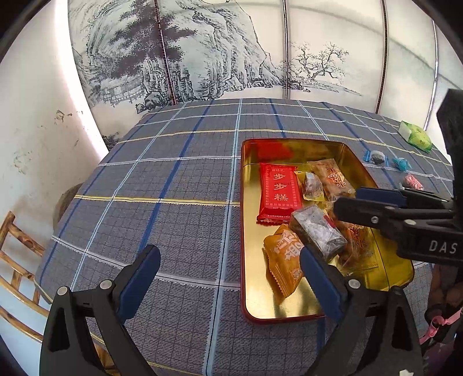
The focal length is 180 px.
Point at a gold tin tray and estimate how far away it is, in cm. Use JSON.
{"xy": [264, 306], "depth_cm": 14.5}
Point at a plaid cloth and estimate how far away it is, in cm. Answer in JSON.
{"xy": [166, 188], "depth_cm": 27.1}
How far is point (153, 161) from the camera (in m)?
0.33
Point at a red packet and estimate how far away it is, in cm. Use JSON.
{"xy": [280, 196], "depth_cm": 22.2}
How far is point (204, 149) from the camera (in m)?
0.34
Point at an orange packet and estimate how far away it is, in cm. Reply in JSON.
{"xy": [283, 245], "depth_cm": 14.9}
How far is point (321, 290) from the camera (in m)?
0.07
